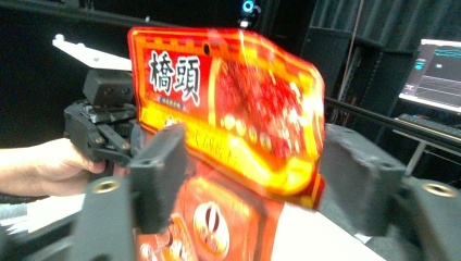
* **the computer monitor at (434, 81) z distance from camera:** 1306 mm
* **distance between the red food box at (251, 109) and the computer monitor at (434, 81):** 1631 mm
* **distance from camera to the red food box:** 153 mm
